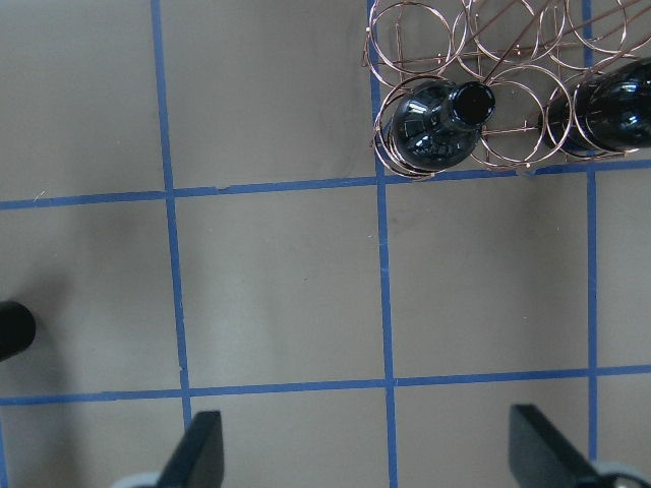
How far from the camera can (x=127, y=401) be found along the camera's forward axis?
56.9 centimetres

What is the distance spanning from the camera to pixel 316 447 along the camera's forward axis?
0.57 meters

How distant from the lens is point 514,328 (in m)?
0.55

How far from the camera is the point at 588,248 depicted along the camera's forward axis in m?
0.54

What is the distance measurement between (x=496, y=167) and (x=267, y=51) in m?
0.29

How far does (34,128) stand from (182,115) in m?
0.17

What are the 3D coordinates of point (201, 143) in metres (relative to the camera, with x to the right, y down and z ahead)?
(-0.149, -0.112, 0.540)

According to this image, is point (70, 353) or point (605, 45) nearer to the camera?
point (605, 45)

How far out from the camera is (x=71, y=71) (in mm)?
536

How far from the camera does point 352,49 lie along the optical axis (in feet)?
1.73

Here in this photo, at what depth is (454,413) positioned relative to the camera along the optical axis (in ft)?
1.84

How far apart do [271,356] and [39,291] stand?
0.29 meters

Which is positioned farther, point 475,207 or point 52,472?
point 52,472

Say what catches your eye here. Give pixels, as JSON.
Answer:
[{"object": "basket", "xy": [478, 32]}]

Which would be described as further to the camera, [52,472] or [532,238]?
[52,472]

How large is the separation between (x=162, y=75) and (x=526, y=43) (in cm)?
41.0

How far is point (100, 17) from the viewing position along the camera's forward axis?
53.0cm

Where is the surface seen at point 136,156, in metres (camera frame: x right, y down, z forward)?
(-0.225, -0.098, 0.543)
